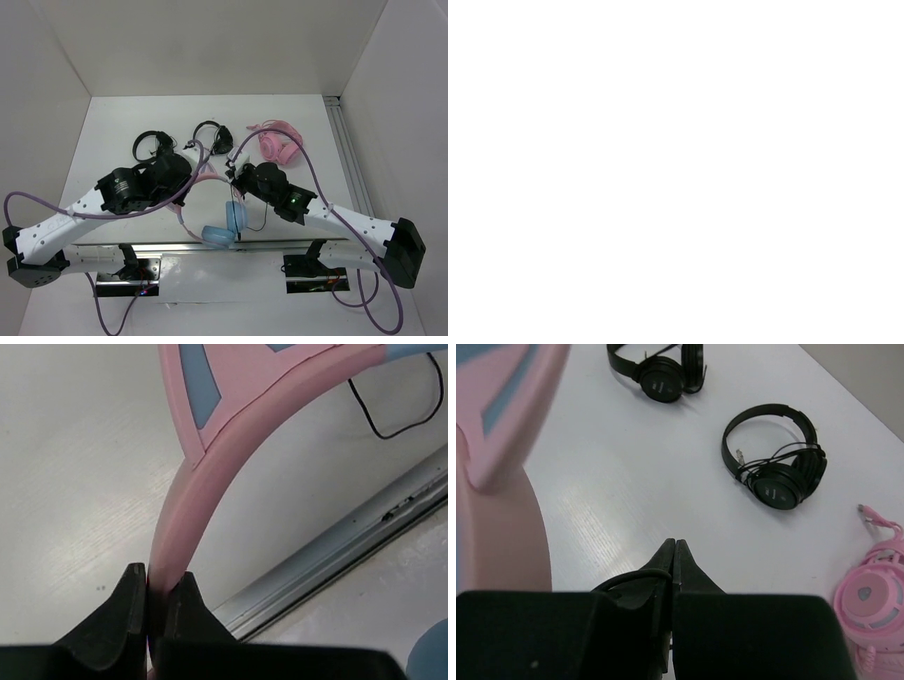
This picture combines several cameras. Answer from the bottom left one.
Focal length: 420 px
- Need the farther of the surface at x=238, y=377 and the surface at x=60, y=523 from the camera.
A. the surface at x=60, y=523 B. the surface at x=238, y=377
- A.
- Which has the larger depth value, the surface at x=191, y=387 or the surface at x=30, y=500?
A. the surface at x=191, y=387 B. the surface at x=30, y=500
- B.
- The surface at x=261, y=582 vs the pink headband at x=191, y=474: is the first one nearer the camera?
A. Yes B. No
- B.
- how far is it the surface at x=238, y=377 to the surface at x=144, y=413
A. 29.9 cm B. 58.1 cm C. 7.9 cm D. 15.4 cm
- A.
